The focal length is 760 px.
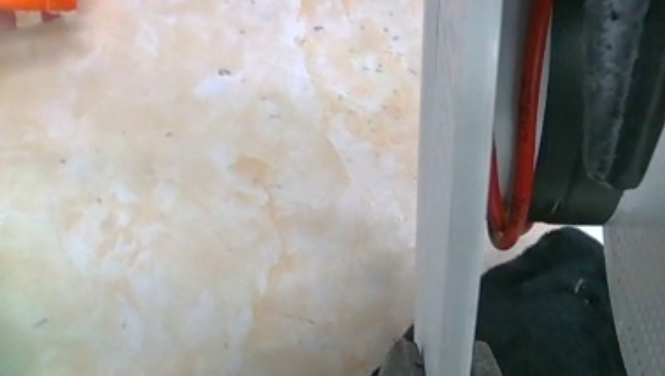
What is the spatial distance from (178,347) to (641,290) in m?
0.256

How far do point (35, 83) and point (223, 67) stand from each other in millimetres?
97

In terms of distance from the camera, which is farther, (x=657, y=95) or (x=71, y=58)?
(x=71, y=58)

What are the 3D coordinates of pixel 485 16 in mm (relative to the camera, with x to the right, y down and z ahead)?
(14, -15, 68)

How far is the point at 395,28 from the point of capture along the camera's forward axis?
430mm

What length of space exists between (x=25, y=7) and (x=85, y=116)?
58 millimetres

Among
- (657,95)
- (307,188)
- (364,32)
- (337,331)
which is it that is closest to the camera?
(657,95)

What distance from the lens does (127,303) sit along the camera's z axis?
0.388m

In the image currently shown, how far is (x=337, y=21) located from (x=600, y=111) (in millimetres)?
376

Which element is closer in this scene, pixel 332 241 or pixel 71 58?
pixel 332 241

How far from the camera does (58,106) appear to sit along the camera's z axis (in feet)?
1.397

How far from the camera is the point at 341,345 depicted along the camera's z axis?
0.373m

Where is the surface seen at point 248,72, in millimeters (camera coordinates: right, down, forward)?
(-43, -61, 426)

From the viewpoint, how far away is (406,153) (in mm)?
404

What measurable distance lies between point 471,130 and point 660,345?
0.119 metres

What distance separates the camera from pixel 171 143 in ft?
1.362

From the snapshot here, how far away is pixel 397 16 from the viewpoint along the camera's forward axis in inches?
17.03

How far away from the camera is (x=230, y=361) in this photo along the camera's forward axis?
375 mm

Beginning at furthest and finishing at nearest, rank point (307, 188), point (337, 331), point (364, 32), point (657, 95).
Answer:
point (364, 32) → point (307, 188) → point (337, 331) → point (657, 95)

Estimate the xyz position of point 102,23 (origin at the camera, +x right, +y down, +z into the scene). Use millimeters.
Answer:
(-121, -87, 441)

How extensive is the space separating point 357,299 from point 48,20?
0.737 ft

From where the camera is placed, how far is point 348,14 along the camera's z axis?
435 mm
